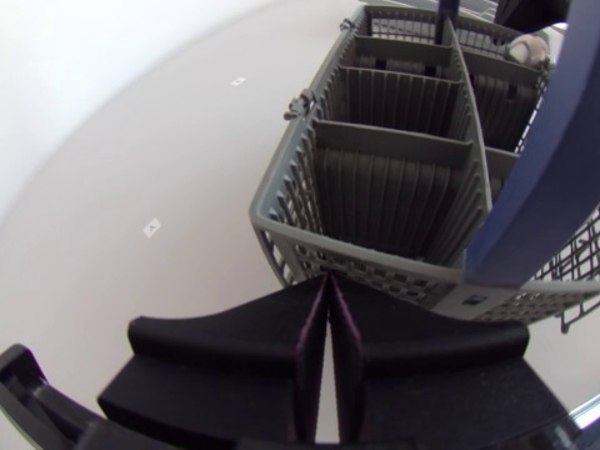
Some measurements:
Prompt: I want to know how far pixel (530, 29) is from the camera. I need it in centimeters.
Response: 12.5

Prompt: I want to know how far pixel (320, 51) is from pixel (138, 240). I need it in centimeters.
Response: 35.7

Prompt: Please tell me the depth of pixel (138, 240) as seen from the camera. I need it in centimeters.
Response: 23.9

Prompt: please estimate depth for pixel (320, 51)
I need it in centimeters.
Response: 37.1

